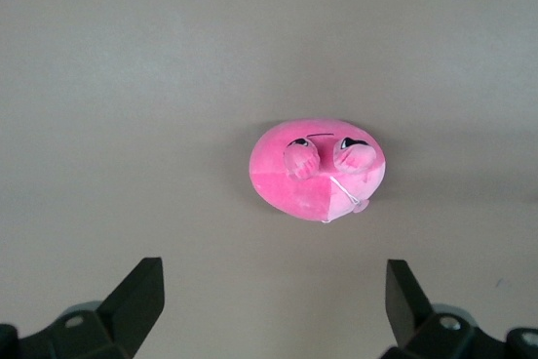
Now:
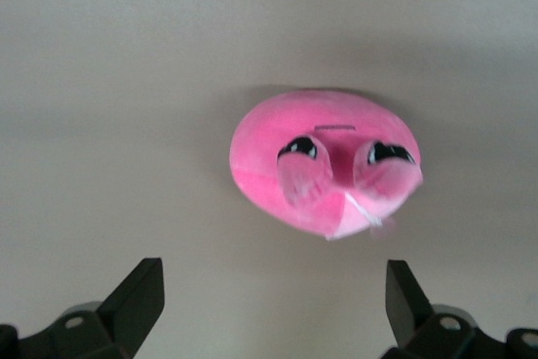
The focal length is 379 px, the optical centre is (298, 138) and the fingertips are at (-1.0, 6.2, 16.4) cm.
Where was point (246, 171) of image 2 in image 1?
[261, 173]
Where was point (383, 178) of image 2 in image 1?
[351, 154]
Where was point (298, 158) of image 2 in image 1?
[296, 146]
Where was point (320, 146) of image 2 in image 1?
[310, 142]
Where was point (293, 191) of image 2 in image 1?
[295, 166]
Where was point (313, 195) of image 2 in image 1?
[307, 168]
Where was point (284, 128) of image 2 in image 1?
[286, 138]
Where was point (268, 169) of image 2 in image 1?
[278, 167]
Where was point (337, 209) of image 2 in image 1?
[326, 190]
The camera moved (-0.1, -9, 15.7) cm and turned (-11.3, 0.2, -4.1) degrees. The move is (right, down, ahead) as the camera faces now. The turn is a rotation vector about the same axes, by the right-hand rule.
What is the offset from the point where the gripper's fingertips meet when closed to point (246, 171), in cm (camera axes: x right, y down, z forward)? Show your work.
In image 1: (261, 173)
Lens distortion: small
With the camera's turn undone = (261, 173) rotated by (11.3, -0.2, 4.1) degrees = (260, 95)
Parallax in y = 95 - 171 = -76 px
Pixels from centre = 95 - 138 = -43 px
Depth = (focal length * move down - pixels from centre * move ahead) / parallax = (379 * (-9) - (-43) * 15.7) / (-76) = (-3411 - (-675.1)) / (-76) = -2735.9 / (-76) = 36.0 cm
Right of the camera = (x - centre x) * depth / focal length = (246 - 298) * 36.0 / 379 = -4.9 cm
Down from the camera = (y - centre y) * depth / focal length = (171 - 138) * 36.0 / 379 = 3.1 cm
Offset = (right, down, depth) - fingertips = (-4.9, 3.1, 36.0) - (-1.0, 6.2, 16.4) = (-3.9, -3.1, 19.6) cm
Is that point where the fingertips would close? no
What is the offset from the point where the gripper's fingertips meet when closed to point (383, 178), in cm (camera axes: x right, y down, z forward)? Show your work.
In image 1: (351, 154)
Lens distortion: small
With the camera's turn undone = (351, 154) rotated by (11.3, -0.2, 4.1) degrees = (352, 83)
Parallax in y = 83 - 178 = -95 px
Pixels from centre = 83 - 138 = -55 px
Depth = (focal length * move down - pixels from centre * move ahead) / parallax = (379 * (-9) - (-55) * 15.7) / (-95) = (-3411 - (-863.5)) / (-95) = -2547.5 / (-95) = 26.8 cm
Right of the camera = (x - centre x) * depth / focal length = (383 - 298) * 26.8 / 379 = 6.0 cm
Down from the camera = (y - centre y) * depth / focal length = (178 - 138) * 26.8 / 379 = 2.8 cm
Offset = (right, down, depth) - fingertips = (6.0, 2.8, 26.8) - (-1.0, 6.2, 16.4) = (7.0, -3.4, 10.4) cm
Is that point where the fingertips would close? no
